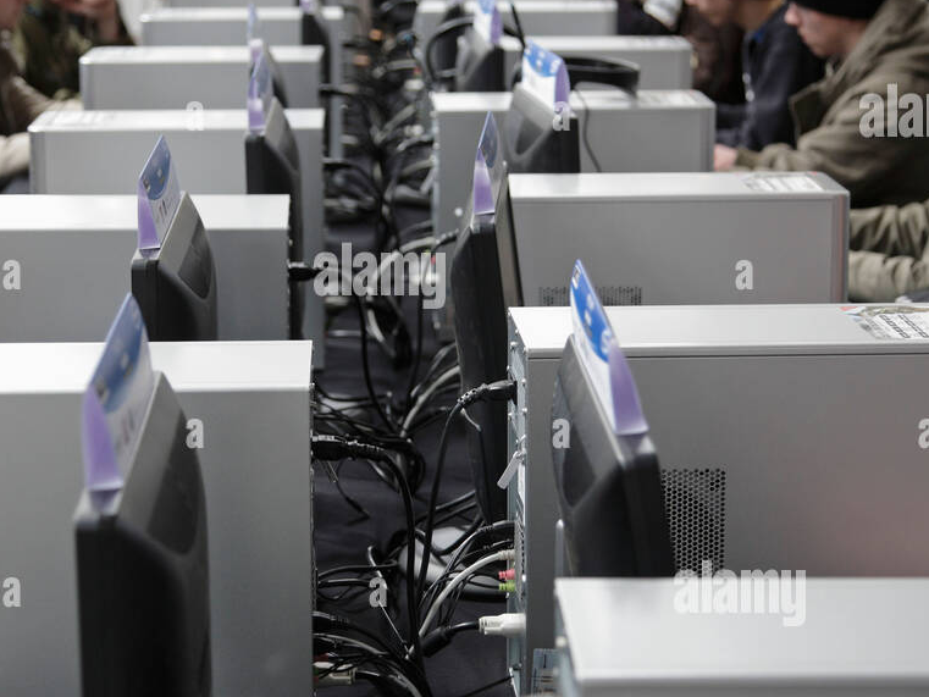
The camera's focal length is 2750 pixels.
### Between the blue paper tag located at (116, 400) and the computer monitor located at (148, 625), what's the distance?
0.18 m

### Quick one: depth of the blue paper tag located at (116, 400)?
2.22 m

